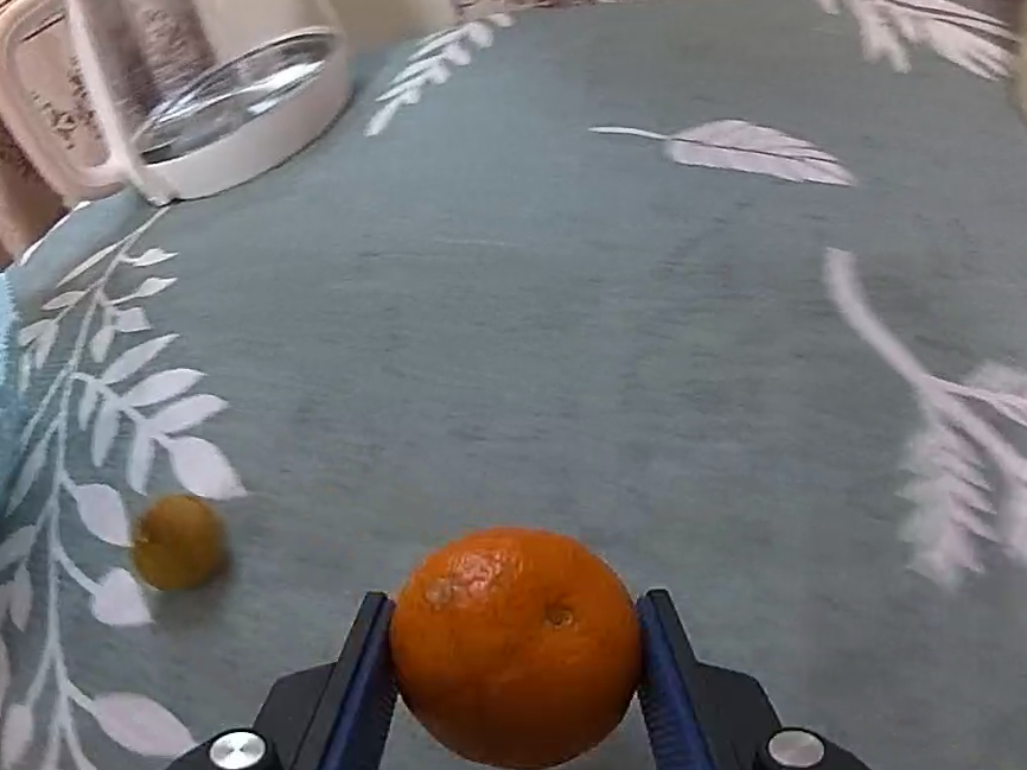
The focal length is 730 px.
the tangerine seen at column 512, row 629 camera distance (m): 0.101
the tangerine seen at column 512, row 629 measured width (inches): 1.5
